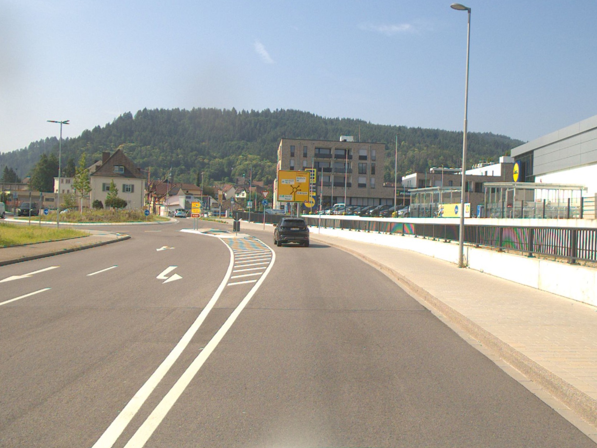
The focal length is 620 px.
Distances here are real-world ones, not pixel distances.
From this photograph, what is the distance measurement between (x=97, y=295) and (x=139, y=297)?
2.99 ft

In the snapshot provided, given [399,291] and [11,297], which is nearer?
[11,297]

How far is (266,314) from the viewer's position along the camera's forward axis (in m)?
10.0

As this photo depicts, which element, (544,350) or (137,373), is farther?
(544,350)

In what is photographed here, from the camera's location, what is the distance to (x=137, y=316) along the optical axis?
1001 centimetres

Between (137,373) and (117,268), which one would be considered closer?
(137,373)

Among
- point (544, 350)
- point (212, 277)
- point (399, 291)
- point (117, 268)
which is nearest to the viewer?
point (544, 350)

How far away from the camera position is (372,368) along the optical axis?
6554 millimetres

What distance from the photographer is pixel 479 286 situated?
13.8 metres

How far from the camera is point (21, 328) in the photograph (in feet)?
29.0

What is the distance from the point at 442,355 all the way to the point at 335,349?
1.27 meters

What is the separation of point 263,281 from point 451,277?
4.81 meters

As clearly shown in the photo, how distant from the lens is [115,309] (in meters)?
10.6

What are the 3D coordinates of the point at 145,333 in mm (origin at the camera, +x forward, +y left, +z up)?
(8489, 2063, -1403)

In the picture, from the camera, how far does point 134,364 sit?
21.5 feet

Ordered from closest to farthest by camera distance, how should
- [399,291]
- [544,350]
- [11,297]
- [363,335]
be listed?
[544,350]
[363,335]
[11,297]
[399,291]

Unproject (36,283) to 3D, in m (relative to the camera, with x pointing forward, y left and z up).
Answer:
(14.78, 6.13, -1.32)

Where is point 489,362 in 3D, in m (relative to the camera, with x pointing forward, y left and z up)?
(6.88, -2.12, -1.47)

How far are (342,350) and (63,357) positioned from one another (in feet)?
10.2

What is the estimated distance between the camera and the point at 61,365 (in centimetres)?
650

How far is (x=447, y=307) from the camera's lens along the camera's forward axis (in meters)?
10.4

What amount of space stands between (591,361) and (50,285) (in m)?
11.8

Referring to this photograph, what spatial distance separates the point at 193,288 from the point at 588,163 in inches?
1463
